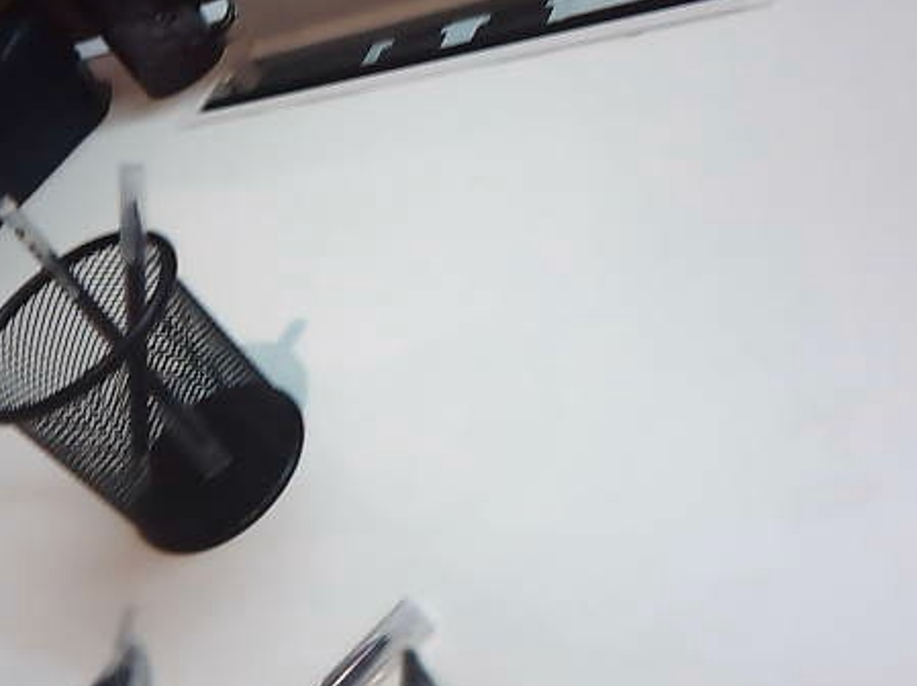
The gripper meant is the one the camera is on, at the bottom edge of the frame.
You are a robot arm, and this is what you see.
required lateral move for the pen container at pixel 86,376: Left.
jaw tips to the pen container at pixel 86,376 forward along the gripper's pointing direction: 17.8 centimeters.
